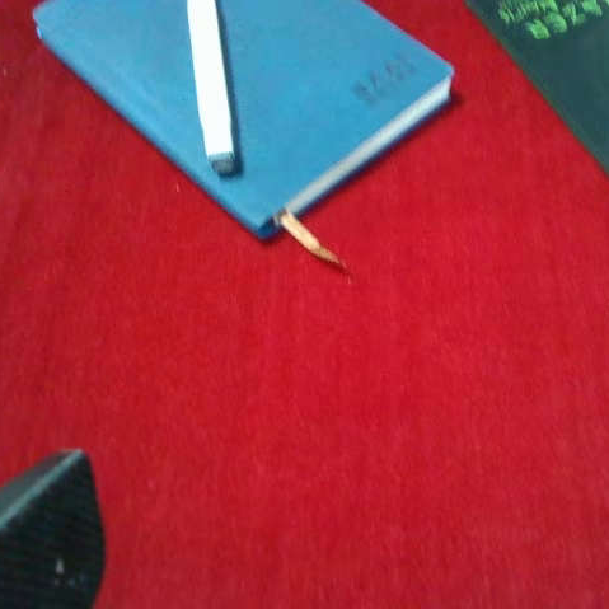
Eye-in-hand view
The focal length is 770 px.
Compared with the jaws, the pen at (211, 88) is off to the left.
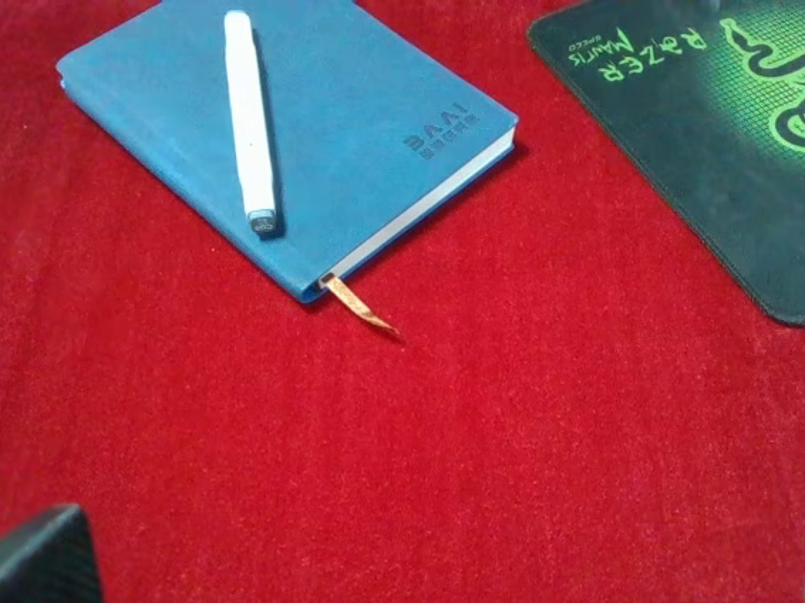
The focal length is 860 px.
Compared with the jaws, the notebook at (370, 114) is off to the left.
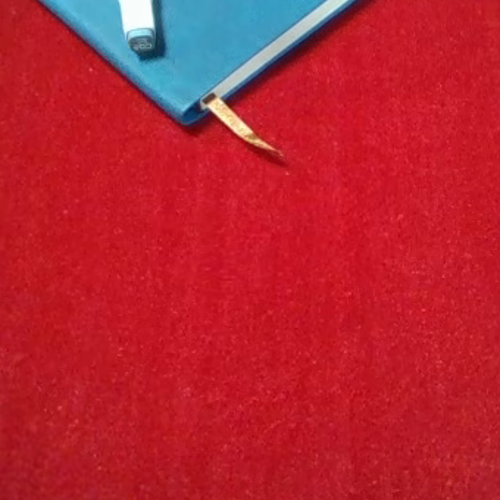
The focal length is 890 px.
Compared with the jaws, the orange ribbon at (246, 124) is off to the left.
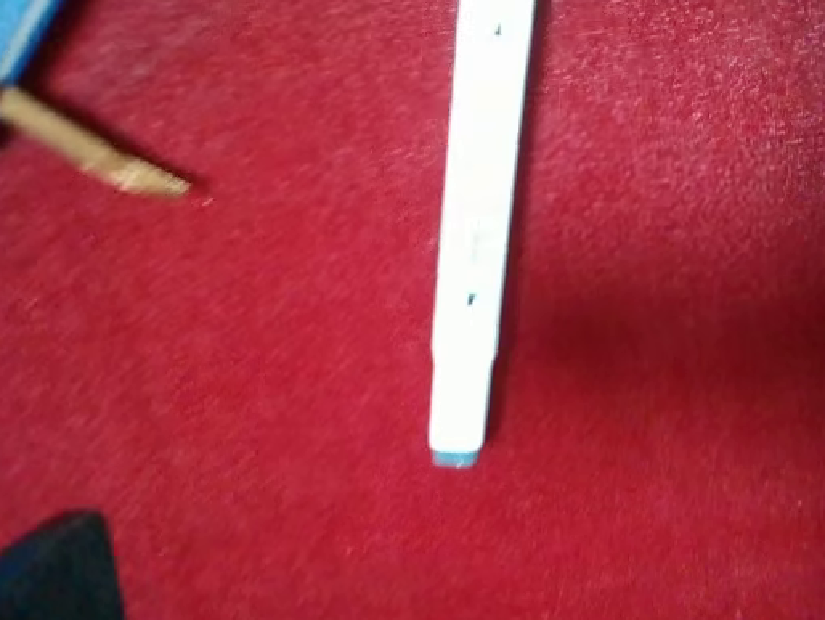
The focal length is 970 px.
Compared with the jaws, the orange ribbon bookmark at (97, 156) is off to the left.
